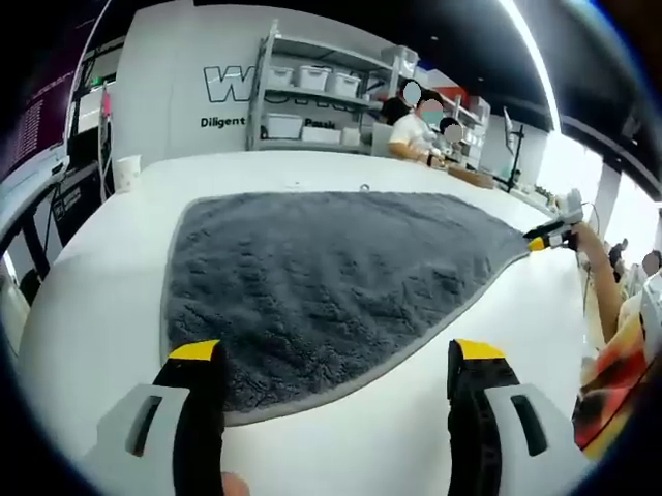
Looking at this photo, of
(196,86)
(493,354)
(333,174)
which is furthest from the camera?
(196,86)

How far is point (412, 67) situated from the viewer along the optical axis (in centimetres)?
205.0

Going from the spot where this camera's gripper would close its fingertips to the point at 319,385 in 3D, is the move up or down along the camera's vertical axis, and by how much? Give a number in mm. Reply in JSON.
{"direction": "down", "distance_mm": 32}

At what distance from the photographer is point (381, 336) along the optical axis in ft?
0.495

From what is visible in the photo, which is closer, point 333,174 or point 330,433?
point 330,433

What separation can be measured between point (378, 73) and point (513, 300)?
126.49 inches

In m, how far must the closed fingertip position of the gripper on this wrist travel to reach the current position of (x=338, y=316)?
0.037

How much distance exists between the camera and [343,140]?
2.454m

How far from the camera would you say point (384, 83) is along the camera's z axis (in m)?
2.543

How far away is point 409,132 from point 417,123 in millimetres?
141

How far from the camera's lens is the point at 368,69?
2.142 metres

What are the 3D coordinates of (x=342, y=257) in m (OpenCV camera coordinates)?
(0.008, 0.011, 0.230)

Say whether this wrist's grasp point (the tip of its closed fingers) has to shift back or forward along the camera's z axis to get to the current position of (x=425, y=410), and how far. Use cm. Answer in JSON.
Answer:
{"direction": "back", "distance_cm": 2.5}

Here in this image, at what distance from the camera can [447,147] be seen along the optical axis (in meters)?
1.913

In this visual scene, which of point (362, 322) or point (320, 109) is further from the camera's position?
point (320, 109)

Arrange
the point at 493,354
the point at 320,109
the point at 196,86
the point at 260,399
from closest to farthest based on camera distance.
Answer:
the point at 493,354 < the point at 260,399 < the point at 196,86 < the point at 320,109

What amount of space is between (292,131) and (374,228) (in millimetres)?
2228

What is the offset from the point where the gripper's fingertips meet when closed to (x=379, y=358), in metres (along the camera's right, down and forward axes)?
(0.032, 0.025, 0.010)

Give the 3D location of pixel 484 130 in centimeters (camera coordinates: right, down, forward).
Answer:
(346.4, -271.8, 367.2)

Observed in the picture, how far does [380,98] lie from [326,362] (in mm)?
3466

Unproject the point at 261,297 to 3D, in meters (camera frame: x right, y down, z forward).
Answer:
(-0.059, 0.039, 0.165)

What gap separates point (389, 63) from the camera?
2.005m

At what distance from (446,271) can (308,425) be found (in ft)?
0.714

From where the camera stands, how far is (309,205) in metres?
0.350

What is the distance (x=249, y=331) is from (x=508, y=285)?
31.1cm

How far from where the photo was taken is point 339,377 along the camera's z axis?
11.8 cm

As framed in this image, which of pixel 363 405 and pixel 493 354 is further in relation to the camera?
pixel 363 405
